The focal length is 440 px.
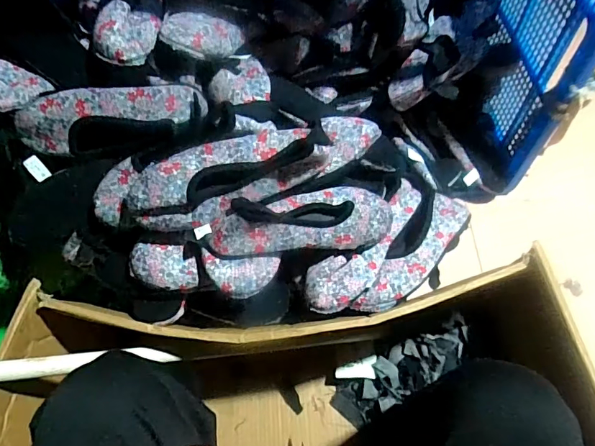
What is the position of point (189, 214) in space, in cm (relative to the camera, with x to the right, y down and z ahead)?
(-13.5, -1.0, 55.3)

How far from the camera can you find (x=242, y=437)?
2.529 ft

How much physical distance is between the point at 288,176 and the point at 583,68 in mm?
562

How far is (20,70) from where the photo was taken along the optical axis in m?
0.657

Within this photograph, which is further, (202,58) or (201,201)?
(202,58)

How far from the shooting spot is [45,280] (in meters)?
0.798

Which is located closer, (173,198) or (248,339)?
(173,198)

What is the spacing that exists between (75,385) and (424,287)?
58.6cm

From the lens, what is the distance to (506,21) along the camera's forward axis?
38.26 inches

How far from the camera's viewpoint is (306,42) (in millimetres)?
790

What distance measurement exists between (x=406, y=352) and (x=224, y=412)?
13.30 inches

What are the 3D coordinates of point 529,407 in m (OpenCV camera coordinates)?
(0.209, 0.167, 0.398)

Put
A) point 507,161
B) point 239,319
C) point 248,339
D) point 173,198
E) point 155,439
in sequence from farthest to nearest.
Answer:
point 507,161 > point 239,319 > point 248,339 > point 173,198 > point 155,439

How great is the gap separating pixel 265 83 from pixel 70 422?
51.6 centimetres

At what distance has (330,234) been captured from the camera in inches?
23.29

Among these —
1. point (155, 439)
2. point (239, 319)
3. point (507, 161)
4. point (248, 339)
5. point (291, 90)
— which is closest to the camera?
point (155, 439)

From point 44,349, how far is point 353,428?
0.505 m

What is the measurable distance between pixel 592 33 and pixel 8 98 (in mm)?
900

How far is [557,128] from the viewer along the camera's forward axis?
842 millimetres

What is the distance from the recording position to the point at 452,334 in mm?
747

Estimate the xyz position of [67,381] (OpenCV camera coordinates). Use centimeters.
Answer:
(-20.4, 14.1, 39.5)

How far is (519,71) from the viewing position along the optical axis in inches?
37.18

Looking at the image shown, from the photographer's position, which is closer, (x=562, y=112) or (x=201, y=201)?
(x=201, y=201)
